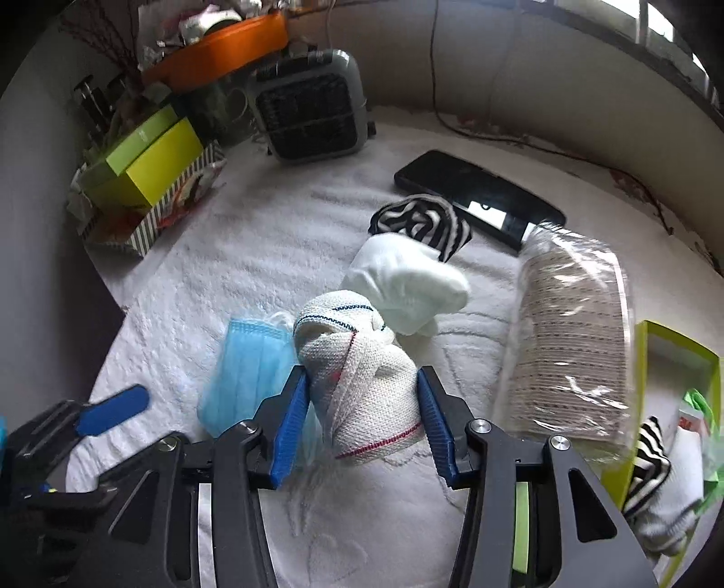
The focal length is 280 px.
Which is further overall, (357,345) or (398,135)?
(398,135)

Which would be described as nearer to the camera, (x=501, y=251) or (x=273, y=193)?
(x=501, y=251)

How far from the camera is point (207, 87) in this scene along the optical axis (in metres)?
0.299

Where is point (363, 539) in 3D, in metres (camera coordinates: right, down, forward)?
(0.002, 0.140, 0.121)

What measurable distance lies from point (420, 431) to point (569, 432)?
66mm

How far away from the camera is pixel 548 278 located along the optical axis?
12.4 cm

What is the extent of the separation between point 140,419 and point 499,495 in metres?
0.269

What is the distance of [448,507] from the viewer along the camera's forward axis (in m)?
0.124

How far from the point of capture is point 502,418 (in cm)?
11.6

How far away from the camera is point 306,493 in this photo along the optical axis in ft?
0.459

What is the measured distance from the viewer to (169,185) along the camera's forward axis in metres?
0.326

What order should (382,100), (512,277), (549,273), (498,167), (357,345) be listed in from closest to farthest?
(357,345) < (549,273) < (512,277) < (498,167) < (382,100)

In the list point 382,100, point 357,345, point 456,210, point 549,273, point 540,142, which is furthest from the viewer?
point 382,100

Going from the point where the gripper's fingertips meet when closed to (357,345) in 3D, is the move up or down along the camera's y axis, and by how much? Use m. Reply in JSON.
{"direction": "up", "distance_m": 0.021}

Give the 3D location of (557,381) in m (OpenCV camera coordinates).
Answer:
(0.087, 0.034, 0.098)

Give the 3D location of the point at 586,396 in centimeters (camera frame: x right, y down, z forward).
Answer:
(9.7, 4.0, 8.5)

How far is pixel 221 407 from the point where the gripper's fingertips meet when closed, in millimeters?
80

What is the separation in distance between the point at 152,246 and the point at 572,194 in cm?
52.8

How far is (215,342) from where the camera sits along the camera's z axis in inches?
7.89

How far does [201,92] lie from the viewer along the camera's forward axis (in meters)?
0.308

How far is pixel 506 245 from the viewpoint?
0.655 feet

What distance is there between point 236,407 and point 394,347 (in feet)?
0.297

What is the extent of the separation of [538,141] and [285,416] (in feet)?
1.399

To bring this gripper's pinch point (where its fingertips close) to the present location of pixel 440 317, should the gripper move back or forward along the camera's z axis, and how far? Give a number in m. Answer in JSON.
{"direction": "forward", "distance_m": 0.052}

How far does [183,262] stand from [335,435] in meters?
0.253

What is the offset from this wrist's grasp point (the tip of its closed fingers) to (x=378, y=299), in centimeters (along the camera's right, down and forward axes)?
(0.9, -3.9, 2.2)
